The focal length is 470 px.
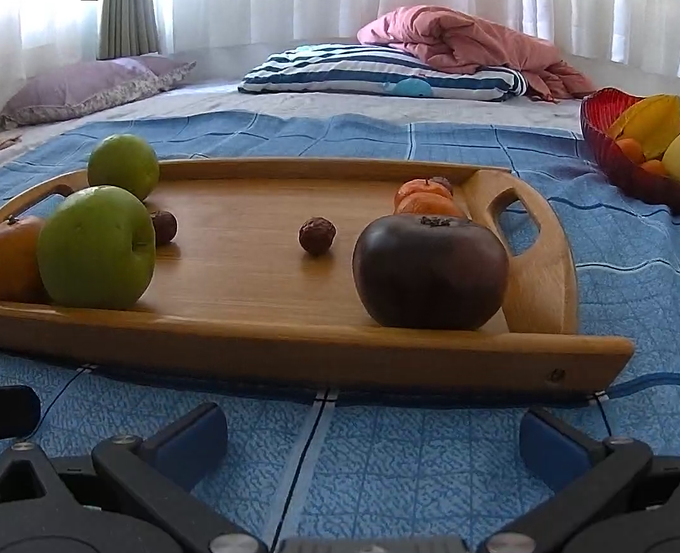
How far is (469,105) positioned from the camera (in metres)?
0.936

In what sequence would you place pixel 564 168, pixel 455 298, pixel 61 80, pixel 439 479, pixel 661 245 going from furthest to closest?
pixel 61 80 → pixel 564 168 → pixel 661 245 → pixel 455 298 → pixel 439 479

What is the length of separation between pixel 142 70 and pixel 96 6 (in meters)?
0.437

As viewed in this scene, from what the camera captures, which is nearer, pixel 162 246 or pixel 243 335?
pixel 243 335

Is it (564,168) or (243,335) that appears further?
(564,168)

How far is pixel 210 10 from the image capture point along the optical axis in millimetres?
1548

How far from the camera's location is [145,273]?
20.3cm

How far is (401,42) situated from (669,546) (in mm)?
1261

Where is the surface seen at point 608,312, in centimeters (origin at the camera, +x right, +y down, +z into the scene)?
(13.5, 1.7, 21.1)

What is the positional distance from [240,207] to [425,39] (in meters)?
0.906

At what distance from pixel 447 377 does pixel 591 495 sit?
104 millimetres

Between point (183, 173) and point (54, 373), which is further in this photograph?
point (183, 173)

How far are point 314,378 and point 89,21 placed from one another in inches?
71.61

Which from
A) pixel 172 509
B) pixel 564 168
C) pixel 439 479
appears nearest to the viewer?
pixel 172 509

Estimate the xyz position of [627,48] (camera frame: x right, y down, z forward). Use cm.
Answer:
(99.5, -82.5, 130.9)

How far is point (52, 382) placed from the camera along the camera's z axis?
0.174 meters

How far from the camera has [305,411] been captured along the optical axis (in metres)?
0.167

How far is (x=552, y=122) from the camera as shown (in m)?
0.830

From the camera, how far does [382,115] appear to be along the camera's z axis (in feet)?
2.578

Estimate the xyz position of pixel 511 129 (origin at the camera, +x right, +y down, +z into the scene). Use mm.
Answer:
(221, -194, 570)

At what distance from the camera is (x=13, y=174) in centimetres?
49.4

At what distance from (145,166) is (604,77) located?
1.636 meters

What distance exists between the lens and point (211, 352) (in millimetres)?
174
